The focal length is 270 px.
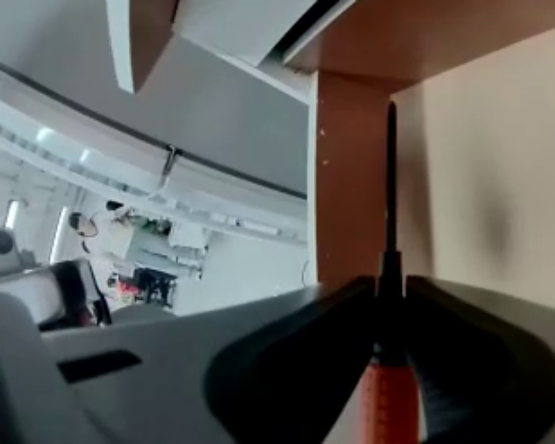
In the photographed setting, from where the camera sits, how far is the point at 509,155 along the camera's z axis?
6.18 inches

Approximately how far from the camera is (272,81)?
0.25 m

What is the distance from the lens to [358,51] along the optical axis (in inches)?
7.38

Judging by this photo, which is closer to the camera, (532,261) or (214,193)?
(532,261)

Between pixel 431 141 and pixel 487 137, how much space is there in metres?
0.06

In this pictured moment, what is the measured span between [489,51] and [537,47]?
0.04 meters

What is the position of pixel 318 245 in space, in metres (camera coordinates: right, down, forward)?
(0.036, 0.021, 0.249)

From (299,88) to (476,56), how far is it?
0.17m

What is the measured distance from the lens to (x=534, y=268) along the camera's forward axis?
150mm

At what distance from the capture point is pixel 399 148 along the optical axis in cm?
27.2

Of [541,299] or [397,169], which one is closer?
[541,299]

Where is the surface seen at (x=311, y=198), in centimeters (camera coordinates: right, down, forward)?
(3.0, -2.0, 25.0)

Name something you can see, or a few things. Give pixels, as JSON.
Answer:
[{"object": "screwdriver", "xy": [385, 398]}]

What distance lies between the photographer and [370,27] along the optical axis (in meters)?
0.15

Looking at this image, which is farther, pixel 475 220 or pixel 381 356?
pixel 475 220

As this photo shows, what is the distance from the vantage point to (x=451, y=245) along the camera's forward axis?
0.22m

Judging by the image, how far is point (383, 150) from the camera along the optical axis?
0.890ft

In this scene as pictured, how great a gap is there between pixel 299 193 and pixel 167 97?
375mm
